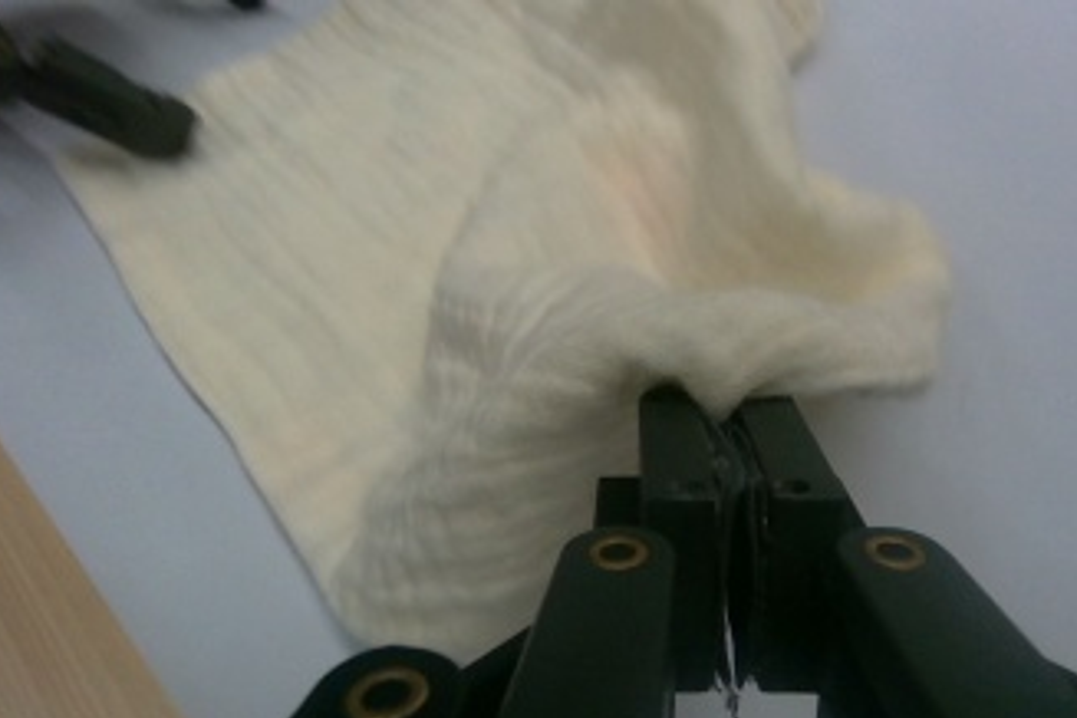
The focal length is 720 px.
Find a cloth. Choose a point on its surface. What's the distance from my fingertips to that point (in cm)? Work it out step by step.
Where the fingertips would meet: at (704, 436), depth: about 11.2 cm
Cloth: at (449, 278), depth: about 20.1 cm
Forward = object depth - fingertip depth = 20.1 - 11.2 = 8.9 cm
Right of the fingertips: about -6.4 cm
Down from the fingertips: about -3.9 cm
Distance = sqrt(forward^2 + right^2 + down^2) = sqrt(8.9^2 + (-6.4)^2 + (-3.9)^2) = 11.6 cm
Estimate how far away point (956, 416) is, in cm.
17.8
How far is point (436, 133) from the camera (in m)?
0.239
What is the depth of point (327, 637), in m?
0.163
